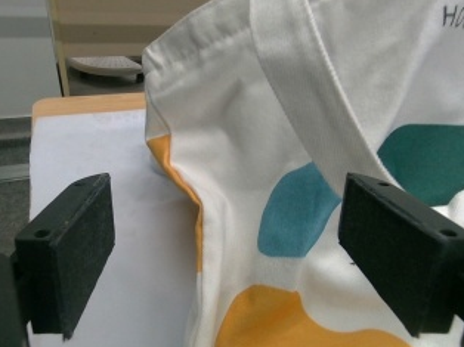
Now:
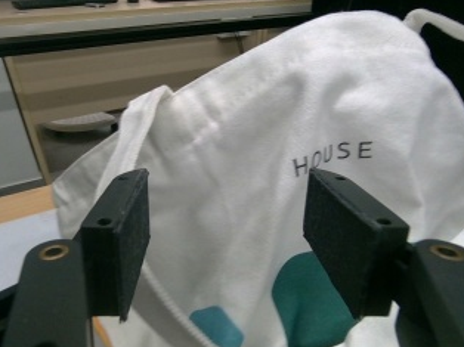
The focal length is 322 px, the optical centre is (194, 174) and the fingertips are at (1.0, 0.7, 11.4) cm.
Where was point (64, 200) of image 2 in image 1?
[157, 63]
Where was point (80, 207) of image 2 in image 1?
[175, 69]
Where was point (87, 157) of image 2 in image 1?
[197, 12]
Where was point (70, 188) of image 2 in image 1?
[166, 51]
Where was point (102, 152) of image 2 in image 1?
[216, 8]
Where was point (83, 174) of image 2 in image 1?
[188, 33]
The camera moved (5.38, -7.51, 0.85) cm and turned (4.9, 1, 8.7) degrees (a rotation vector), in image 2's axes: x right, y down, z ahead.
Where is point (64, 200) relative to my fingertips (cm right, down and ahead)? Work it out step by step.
In image 1: (157, 63)
Lens distortion: small
Corrected for the turn = (157, 63) rotated by (-4.9, -1, -8.7) degrees = (138, 100)
Parallax in y = 100 - 200 = -100 px
Pixels from centre = 100 - 174 = -74 px
Depth = (focal length × move down - pixels from centre × move ahead) / parallax = (322 × (-7.51) - (-74) × 0.85) / (-100) = (-2418.22 - (-62.9)) / (-100) = -2355.32 / (-100) = 23.6 cm
Right of the camera = (x - centre x) × depth / focal length = (64 - 194) × 23.6 / 322 = -9.5 cm
Down from the camera = (y - centre y) × depth / focal length = (200 - 174) × 23.6 / 322 = 1.9 cm
From the fingertips = (right, down, depth) - fingertips = (-9.5, 1.9, 23.6) - (1.0, 0.7, 11.4) = (-10.5, 1.2, 12.2) cm
If I closed now, would that point be between the fingertips? no
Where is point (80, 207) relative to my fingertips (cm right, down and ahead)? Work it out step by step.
In image 1: (175, 69)
Lens distortion: small
Corrected for the turn = (175, 69) rotated by (-4.9, -1, -8.7) degrees = (157, 103)
Parallax in y = 103 - 207 = -104 px
Pixels from centre = 103 - 174 = -71 px
Depth = (focal length × move down - pixels from centre × move ahead) / parallax = (322 × (-7.51) - (-71) × 0.85) / (-104) = (-2418.22 - (-60.35)) / (-104) = -2357.87 / (-104) = 22.7 cm
Right of the camera = (x - centre x) × depth / focal length = (80 - 194) × 22.7 / 322 = -8.0 cm
Down from the camera = (y - centre y) × depth / focal length = (207 - 174) × 22.7 / 322 = 2.3 cm
From the fingertips = (right, down, depth) - fingertips = (-8.0, 2.3, 22.7) - (1.0, 0.7, 11.4) = (-9.0, 1.6, 11.3) cm
If I closed now, would that point be between the fingertips? no
